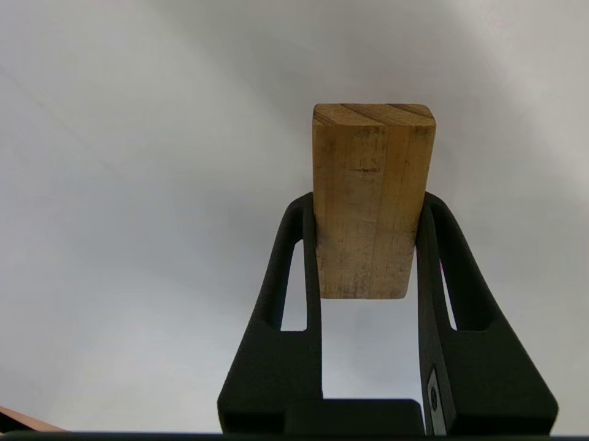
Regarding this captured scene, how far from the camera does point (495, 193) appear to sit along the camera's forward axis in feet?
0.493

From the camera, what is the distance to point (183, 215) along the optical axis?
16.2cm

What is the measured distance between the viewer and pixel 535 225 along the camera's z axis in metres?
0.158

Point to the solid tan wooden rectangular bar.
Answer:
[370,203]

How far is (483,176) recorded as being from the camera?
14.7 cm
